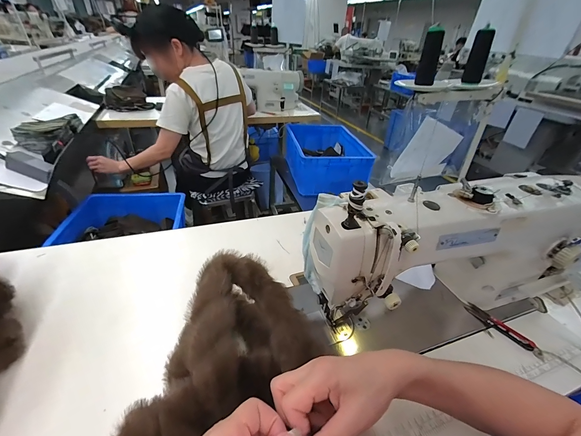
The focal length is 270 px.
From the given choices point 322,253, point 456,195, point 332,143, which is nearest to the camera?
point 322,253

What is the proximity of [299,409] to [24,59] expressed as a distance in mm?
2398

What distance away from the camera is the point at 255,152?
1602mm

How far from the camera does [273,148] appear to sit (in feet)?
7.081

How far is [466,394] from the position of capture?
0.905 feet

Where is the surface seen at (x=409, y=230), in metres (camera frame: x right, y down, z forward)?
(0.142, 0.015, 0.320)

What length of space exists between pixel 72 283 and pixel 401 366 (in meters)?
0.557

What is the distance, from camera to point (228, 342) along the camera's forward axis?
291mm

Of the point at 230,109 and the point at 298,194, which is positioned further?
the point at 298,194

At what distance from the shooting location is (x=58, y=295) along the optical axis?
468mm

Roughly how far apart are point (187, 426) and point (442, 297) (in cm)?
47.7

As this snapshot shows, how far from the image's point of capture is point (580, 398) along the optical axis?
16.48 inches

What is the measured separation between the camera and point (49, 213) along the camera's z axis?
47.21 inches

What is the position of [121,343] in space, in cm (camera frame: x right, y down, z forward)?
(-26.5, 19.8, 42.3)

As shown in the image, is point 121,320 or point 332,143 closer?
point 121,320

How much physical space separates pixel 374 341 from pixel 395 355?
0.374 metres

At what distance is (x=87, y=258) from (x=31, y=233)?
0.949 m

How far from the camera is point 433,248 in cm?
35.0

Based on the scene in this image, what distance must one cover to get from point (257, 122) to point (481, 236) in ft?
4.673

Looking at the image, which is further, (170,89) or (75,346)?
(170,89)

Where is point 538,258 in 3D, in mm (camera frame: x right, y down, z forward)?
(431, 70, 467)

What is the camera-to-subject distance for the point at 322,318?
0.454 metres

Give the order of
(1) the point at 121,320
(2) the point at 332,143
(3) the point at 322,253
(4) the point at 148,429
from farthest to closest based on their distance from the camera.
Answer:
1. (2) the point at 332,143
2. (1) the point at 121,320
3. (3) the point at 322,253
4. (4) the point at 148,429
